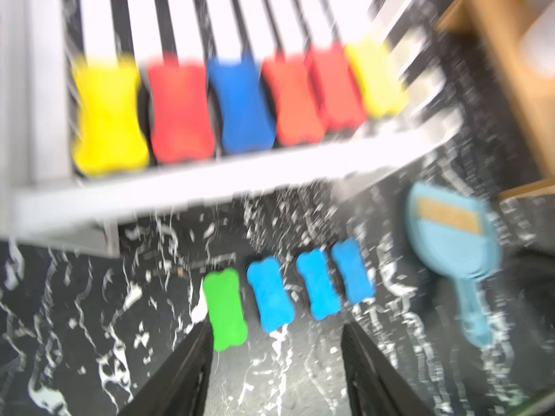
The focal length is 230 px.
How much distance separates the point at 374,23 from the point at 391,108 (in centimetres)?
9.0

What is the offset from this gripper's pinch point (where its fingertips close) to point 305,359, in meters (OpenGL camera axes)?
(0.031, -0.115, -0.176)

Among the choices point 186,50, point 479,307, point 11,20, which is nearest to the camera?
point 11,20

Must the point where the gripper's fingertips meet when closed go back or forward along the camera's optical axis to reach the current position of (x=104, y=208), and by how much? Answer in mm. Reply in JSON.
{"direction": "forward", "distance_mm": 36}

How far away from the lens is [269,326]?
0.254 m

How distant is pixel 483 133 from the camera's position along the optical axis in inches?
16.88

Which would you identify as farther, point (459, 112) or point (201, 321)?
point (459, 112)

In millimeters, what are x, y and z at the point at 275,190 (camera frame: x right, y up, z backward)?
(-3, 22, -311)

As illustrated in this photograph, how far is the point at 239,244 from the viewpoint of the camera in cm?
28.6

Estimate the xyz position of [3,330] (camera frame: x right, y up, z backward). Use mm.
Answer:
(-254, -107, -220)

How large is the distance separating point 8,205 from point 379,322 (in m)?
0.354

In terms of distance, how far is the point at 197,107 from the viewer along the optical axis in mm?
149

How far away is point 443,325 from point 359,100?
31.5 cm

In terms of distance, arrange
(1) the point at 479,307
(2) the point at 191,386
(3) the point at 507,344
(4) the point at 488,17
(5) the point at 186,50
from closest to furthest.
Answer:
(2) the point at 191,386 → (5) the point at 186,50 → (1) the point at 479,307 → (3) the point at 507,344 → (4) the point at 488,17

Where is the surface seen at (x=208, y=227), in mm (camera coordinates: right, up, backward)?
(-83, -22, -282)

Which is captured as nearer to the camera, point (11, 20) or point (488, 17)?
point (11, 20)

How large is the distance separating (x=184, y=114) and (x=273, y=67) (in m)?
0.076

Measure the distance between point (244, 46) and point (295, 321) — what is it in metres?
0.274

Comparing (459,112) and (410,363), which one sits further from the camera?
(459,112)

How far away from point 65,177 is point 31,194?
0.057ft

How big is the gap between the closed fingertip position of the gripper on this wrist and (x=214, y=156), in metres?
0.105

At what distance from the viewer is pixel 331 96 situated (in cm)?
17.4

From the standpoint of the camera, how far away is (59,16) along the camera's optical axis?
150 millimetres

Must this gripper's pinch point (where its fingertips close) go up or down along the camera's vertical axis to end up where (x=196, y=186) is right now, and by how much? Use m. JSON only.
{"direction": "up", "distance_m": 0.061}

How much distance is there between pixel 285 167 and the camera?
0.163 metres

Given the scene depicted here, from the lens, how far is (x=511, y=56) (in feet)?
1.251

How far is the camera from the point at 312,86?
17.9cm
